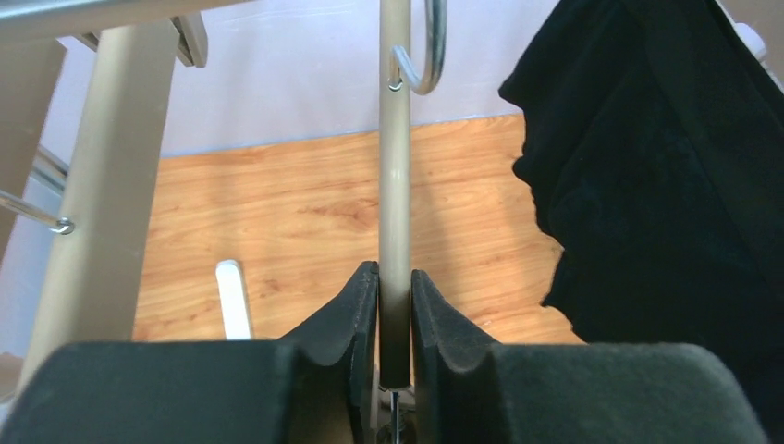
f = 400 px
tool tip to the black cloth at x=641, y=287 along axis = 7.0 cm
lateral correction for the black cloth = right: 17.2 cm
